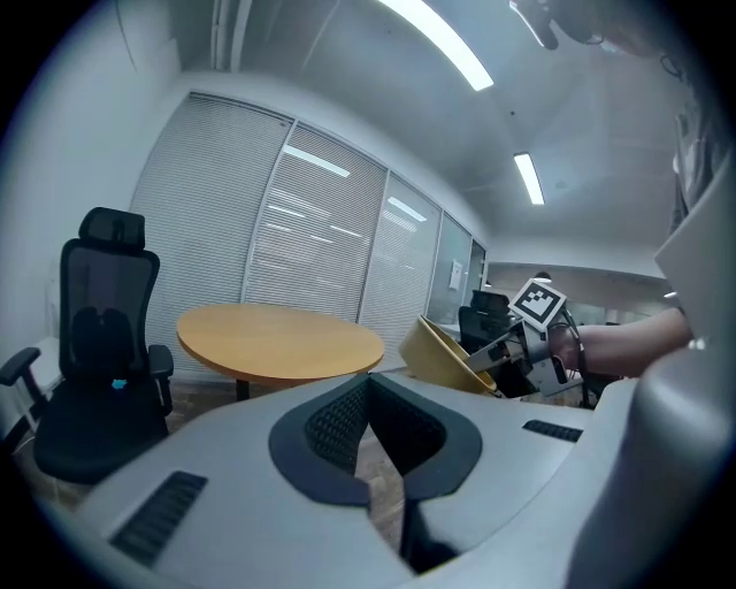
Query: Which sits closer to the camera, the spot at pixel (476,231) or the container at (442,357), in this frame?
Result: Going with the container at (442,357).
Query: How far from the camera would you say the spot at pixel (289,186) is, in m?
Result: Roughly 1.37 metres from the viewpoint.
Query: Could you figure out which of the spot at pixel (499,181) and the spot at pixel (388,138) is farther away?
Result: Looks like the spot at pixel (499,181).
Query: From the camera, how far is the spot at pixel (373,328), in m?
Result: 2.14 metres, roughly.
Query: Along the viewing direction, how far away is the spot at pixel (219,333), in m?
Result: 0.55 metres.
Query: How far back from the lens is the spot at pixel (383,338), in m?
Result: Roughly 2.26 metres from the viewpoint.
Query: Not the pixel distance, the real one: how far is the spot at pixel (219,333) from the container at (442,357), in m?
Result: It's about 0.78 metres.
